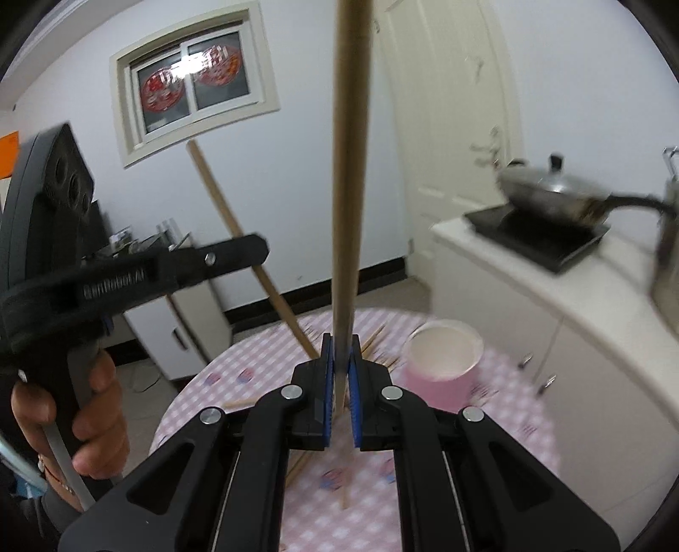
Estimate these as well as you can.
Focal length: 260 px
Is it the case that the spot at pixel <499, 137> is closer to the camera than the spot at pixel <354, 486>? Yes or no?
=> no
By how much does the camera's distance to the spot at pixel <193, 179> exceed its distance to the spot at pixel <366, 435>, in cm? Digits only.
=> 125.1
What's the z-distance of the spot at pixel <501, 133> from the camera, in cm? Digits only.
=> 73.8
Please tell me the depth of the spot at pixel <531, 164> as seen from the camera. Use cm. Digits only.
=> 67.0
